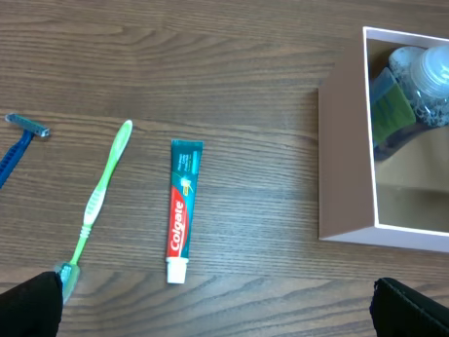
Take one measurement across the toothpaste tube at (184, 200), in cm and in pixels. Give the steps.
Actual size ~ 14.2 cm
Opposite edges: (180, 282), (187, 141)
Apparent size = sqrt((187 - 180)**2 + (282 - 141)**2) = 141 px
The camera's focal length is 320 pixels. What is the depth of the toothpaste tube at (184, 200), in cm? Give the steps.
Depth = focal length * actual size / apparent size = 320 * 14.2 / 141 = 32.2 cm
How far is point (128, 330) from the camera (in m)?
0.285
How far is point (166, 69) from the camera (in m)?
0.371
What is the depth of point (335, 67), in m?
0.338
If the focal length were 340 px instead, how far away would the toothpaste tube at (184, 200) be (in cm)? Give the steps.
Depth = focal length * actual size / apparent size = 340 * 14.2 / 141 = 34.2 cm
